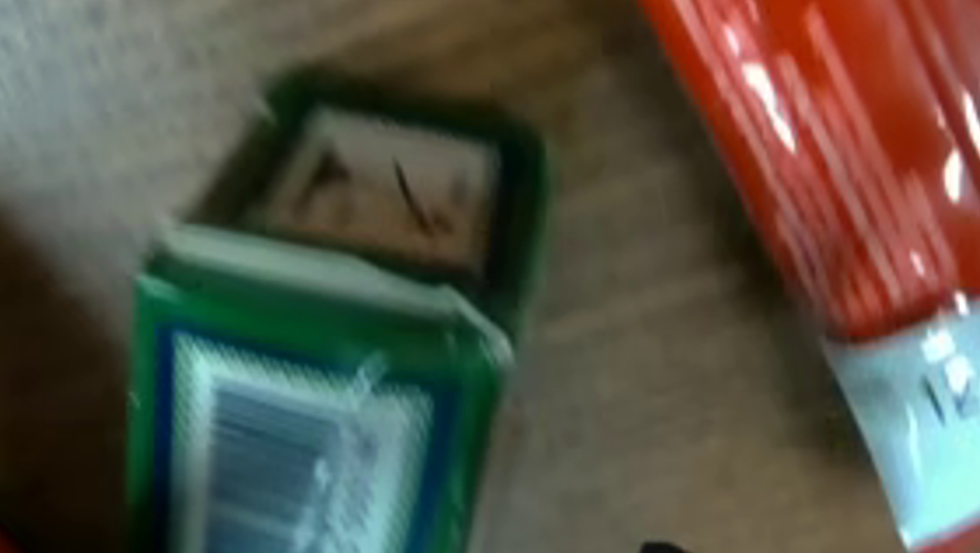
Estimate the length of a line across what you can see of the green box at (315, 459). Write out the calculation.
True size ≈ 2.6 cm
Edges: (131, 414), (478, 499)
Size in pixels = √((478 - 131)² + (499 - 414)²) = 357 px
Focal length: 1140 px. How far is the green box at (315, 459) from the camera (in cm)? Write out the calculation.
Depth = focal length × true size / size in pixels = 1140 × 2.6 / 357 = 8.3 cm
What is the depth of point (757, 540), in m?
0.118
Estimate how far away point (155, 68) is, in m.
0.103
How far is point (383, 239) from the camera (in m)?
0.084
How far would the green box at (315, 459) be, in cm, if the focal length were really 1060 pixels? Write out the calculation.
Depth = focal length × true size / size in pixels = 1060 × 2.6 / 357 = 7.7 cm
